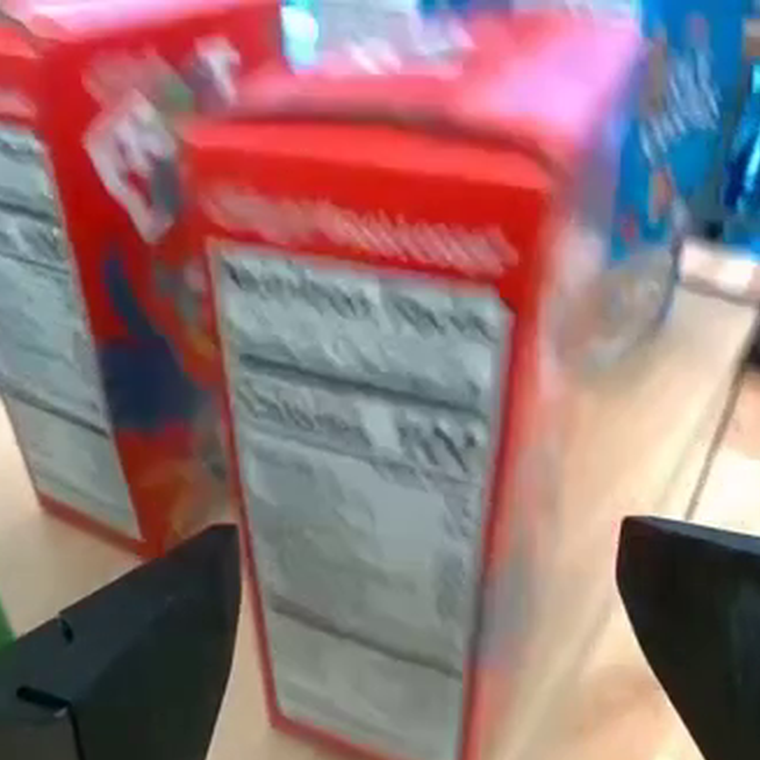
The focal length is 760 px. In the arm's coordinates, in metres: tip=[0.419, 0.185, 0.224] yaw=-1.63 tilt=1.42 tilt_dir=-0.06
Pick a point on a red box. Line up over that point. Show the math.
Red box: pixel (400, 175)
Going straight down, the gripper lands at: (427, 556)
Gap right in the image ~ -0.006 m
Gap up in the image ~ -0.009 m (as if seen from straight overhead; perspective puts the point's pixel above the landing spot)
Image right, in the arm's axes = (cos(yaw), sin(yaw)) = (cos(-1.63), sin(-1.63)) = (-0.059, -0.998)
Image up, in the arm's axes = (-sin(yaw), cos(yaw)) = (0.998, -0.059)
Move = gap right * image right + gap up * image up = -0.006 * (-0.059, -0.998) + (-0.009) * (0.998, -0.059) = (-0.009, 0.007) m
New position = tip + move = (0.419, 0.185) + (-0.009, 0.007) = (0.410, 0.192) m
Length of the move = sqrt((-0.009)**2 + 0.007**2) = 0.011 m
Lined up before the move (within 0.02 m)? 0.011 < 0.02, so yes
